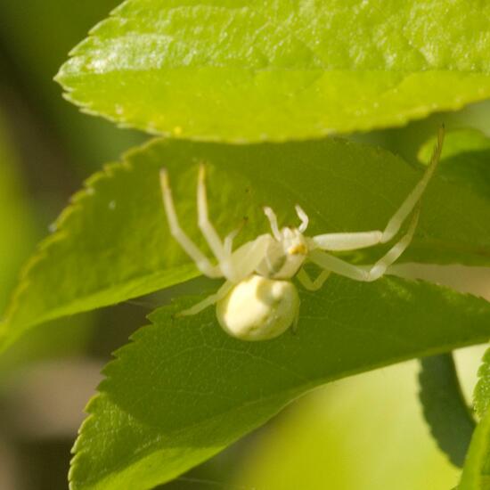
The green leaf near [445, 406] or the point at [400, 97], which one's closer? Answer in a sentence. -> In the depth comparison of the point at [400, 97] and the green leaf near [445, 406], the closer one is the point at [400, 97].
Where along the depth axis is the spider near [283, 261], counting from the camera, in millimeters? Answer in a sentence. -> The camera is separated from the spider near [283, 261] by 104 mm.
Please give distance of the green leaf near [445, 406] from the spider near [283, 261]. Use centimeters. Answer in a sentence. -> Measured in 3D, the distance from the green leaf near [445, 406] to the spider near [283, 261] is 2.2 cm.
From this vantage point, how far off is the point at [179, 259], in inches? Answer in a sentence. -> The point at [179, 259] lies at roughly 3.6 in from the camera.
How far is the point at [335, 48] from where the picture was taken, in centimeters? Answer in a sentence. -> The distance between the lens and the point at [335, 48] is 9.2 cm.
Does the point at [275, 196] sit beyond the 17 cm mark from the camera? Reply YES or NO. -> NO
